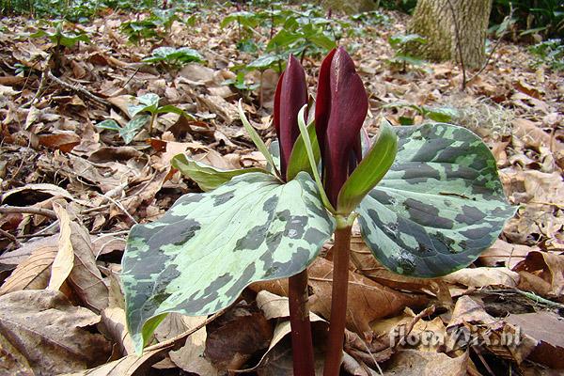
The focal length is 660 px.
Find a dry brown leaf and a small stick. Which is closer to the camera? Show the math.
Dry brown leaf: pixel (358, 297), depth ≈ 29.4 cm
Small stick: pixel (184, 334), depth ≈ 26.1 cm
Depths: 26.1 < 29.4
Closer: small stick
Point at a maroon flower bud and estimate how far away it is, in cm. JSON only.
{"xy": [339, 118], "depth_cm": 20.8}
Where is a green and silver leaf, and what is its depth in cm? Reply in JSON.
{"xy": [221, 248], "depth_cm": 20.0}
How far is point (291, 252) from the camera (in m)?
0.188
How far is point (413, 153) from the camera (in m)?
0.251
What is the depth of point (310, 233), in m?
0.191
